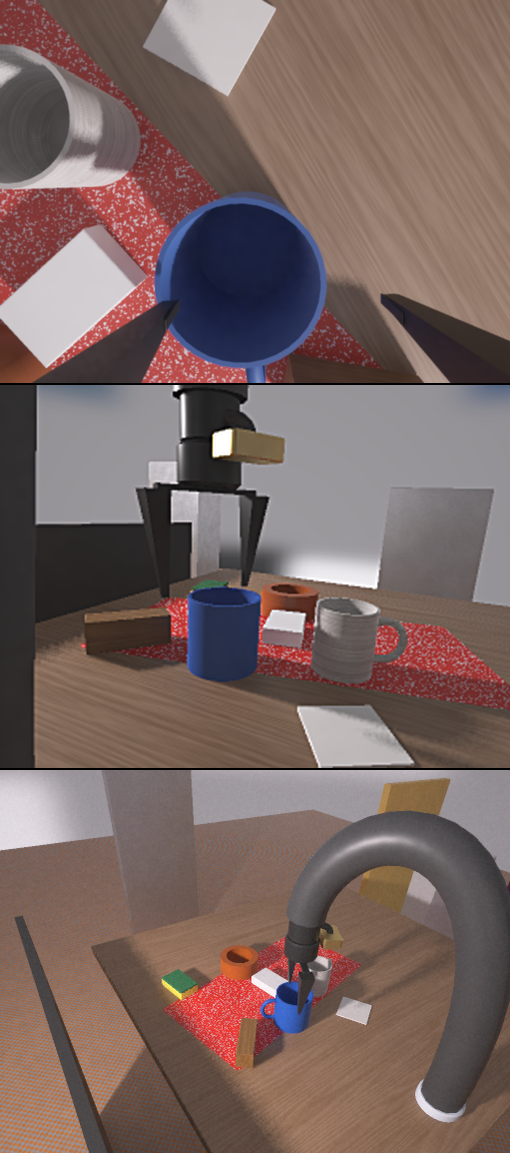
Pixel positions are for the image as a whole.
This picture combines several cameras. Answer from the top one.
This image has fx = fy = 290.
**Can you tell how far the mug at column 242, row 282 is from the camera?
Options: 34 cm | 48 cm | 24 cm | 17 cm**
24 cm

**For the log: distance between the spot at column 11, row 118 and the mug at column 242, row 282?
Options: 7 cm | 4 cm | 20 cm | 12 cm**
20 cm

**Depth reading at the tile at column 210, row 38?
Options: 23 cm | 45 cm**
23 cm

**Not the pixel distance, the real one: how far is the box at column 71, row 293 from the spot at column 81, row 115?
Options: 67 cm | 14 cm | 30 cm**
14 cm

